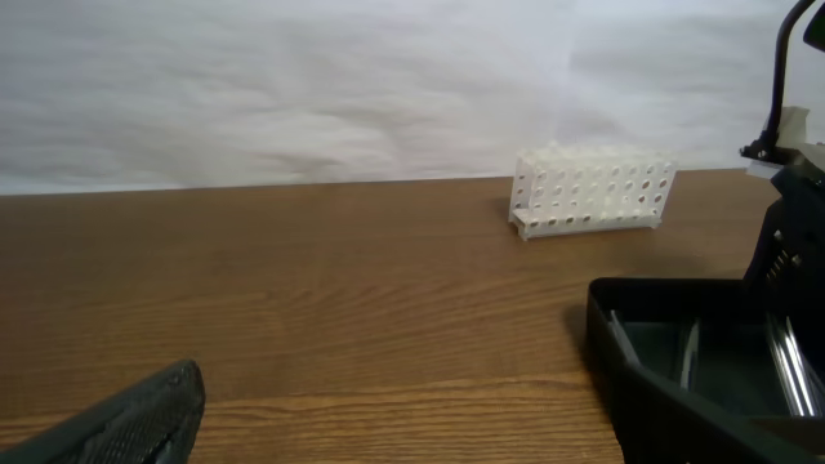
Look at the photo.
fingertips to the white rack at pixel column 588, row 188, forward component along the gripper's pointing direction only? No need to be exact.

15 inches more.

how far left-right is the white rack at pixel column 588, row 188 relative to the hand
No need to be exact.

7 inches right or so.

